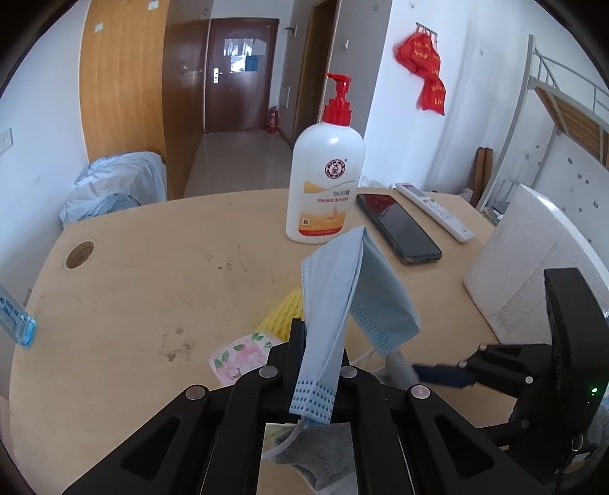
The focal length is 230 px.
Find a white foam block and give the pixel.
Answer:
(533, 259)

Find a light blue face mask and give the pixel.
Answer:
[354, 289]

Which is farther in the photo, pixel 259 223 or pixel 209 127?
pixel 209 127

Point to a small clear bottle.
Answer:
(15,320)

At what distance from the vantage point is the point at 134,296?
0.660 ft

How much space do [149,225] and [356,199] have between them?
1.092 ft

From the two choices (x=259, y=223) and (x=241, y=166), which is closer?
(x=259, y=223)

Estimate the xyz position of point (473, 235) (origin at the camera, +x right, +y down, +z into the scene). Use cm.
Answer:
(30.1, -5.3, 34.1)

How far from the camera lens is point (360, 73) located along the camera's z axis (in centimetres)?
118.3

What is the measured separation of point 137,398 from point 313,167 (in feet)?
0.877

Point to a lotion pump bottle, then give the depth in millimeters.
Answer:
(326, 190), 237 millimeters

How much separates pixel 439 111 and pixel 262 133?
2.824m

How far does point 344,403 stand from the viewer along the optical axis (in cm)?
6.9

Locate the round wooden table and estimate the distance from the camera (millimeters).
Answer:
(152, 274), 225 millimeters

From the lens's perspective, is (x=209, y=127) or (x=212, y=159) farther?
(x=209, y=127)

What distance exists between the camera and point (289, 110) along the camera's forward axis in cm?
265.0

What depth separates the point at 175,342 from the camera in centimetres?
17.8

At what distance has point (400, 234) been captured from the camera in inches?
12.35

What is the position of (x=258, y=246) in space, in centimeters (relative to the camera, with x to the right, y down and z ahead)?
(-5.8, -2.2, 27.8)

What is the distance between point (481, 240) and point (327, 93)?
1.974 meters

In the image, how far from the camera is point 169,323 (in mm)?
190

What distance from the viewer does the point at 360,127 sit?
1369 millimetres

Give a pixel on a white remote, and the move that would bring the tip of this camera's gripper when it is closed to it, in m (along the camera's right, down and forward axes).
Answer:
(439,213), offset (0.247, -0.131, 0.246)
